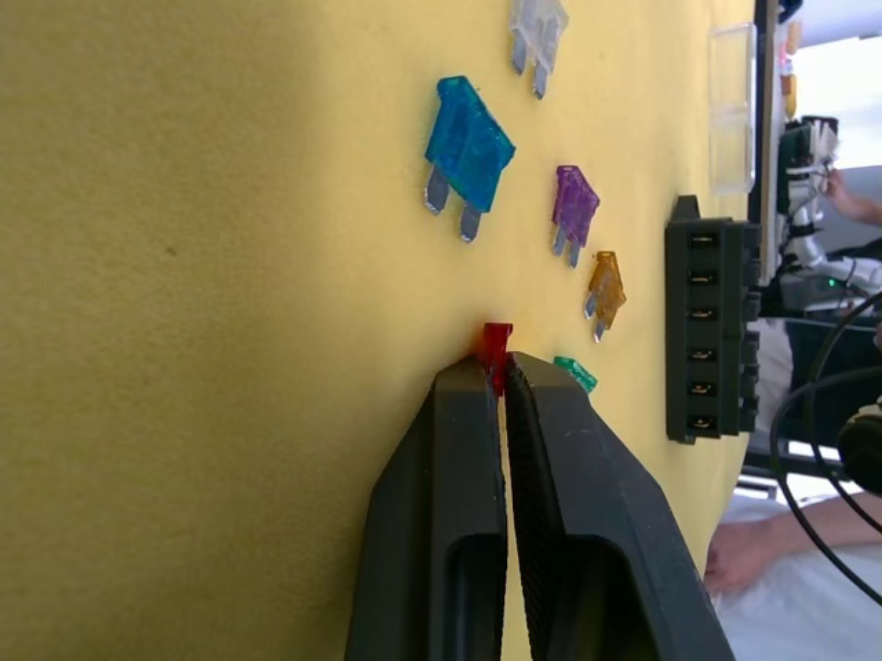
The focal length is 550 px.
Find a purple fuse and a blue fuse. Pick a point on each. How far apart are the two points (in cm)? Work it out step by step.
Purple fuse: pixel (576, 203), depth ≈ 13.6 cm
Blue fuse: pixel (470, 150), depth ≈ 9.3 cm
Offset in the image plane ≈ 2.9 cm
Depth offset = 13.6 - 9.3 = 4.3 cm
Straight-line distance = sqrt(offset in the image plane^2 + depth offset^2) = sqrt(2.9^2 + 4.3^2) = 5.2 cm
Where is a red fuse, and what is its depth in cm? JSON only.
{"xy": [498, 333], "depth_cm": 10.1}
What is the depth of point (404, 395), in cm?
8.5
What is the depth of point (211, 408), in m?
0.060
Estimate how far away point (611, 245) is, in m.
0.174
